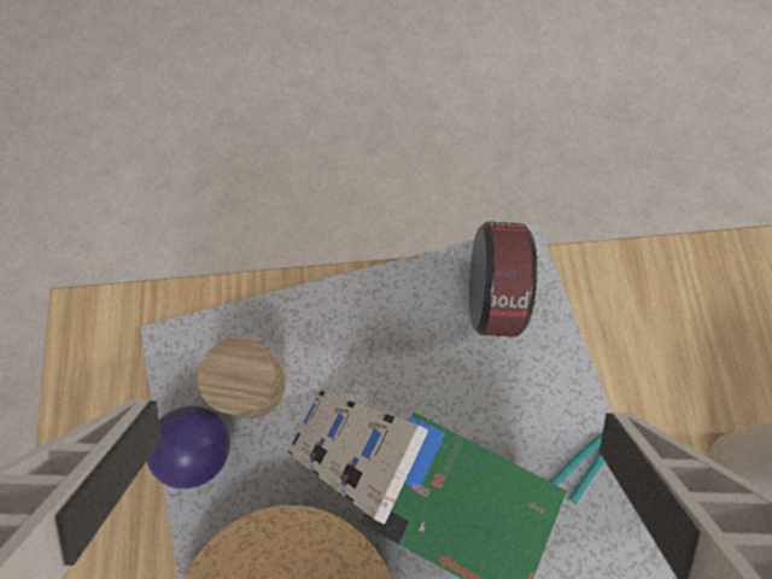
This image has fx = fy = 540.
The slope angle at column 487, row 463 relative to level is 0 degrees.
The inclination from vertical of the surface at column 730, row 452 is 6 degrees.
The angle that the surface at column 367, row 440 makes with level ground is 59 degrees.
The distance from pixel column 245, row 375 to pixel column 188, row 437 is 53 millimetres.
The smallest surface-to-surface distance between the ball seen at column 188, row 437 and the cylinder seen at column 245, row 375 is 4 millimetres.
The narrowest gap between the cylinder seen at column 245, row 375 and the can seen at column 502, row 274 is 147 millimetres.
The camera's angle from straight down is 17 degrees.
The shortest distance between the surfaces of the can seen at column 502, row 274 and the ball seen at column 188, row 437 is 193 millimetres.
